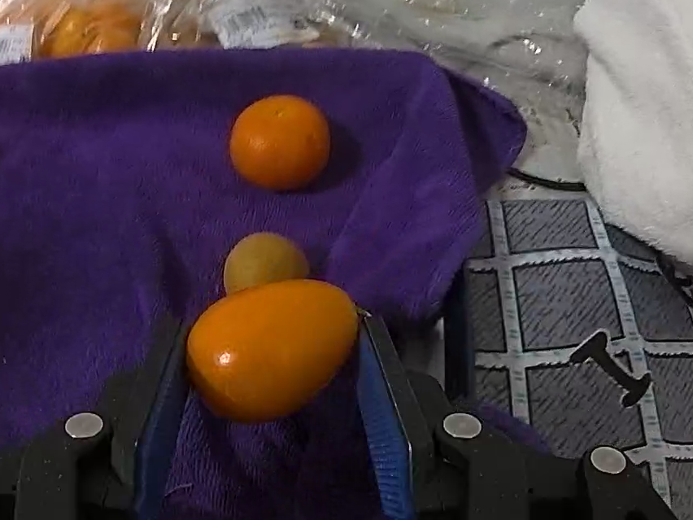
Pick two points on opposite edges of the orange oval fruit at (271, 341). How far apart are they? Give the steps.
Real span ≈ 2.9 cm
Edges: (259, 286), (288, 414)
Span in the image = sqrt((288 - 259)^2 + (414 - 286)^2) = 131 px
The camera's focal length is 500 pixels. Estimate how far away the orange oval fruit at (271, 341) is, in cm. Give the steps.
Depth = focal length * real span / span in the image = 500 * 2.9 / 131 = 11.1 cm
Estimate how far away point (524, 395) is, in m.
0.132
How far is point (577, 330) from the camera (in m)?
0.141
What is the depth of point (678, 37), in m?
0.138
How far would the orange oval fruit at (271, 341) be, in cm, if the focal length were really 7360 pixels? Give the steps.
Depth = focal length * real span / span in the image = 7360 * 2.9 / 131 = 162.9 cm
